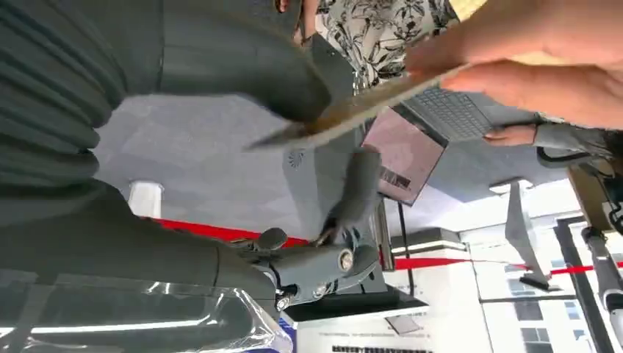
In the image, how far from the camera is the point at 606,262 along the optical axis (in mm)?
1354

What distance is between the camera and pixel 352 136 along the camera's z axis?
108.9 centimetres

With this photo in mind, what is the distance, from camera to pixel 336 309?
2.656 feet

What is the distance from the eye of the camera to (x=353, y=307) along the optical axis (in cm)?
84.4

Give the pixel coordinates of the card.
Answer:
(353, 109)

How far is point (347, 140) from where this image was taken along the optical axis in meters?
1.076

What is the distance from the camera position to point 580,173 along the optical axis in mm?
1712
